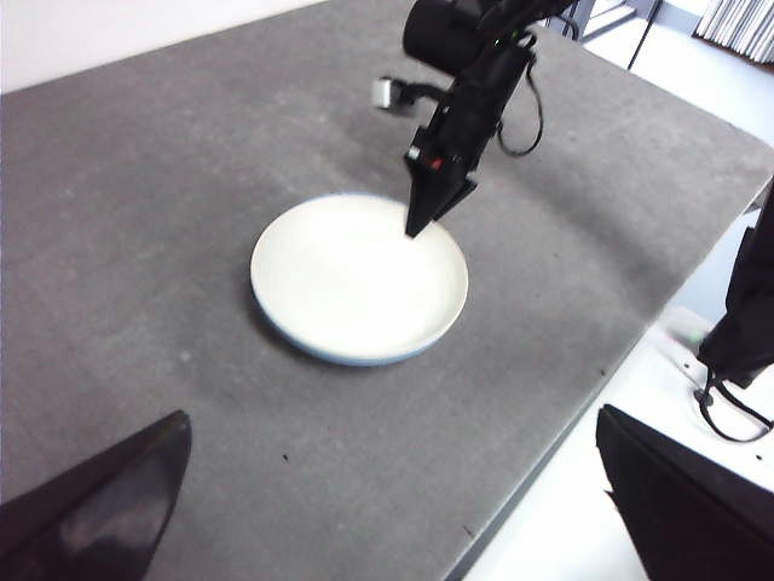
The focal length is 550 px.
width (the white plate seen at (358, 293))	21.7 cm
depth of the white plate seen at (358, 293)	56.8 cm
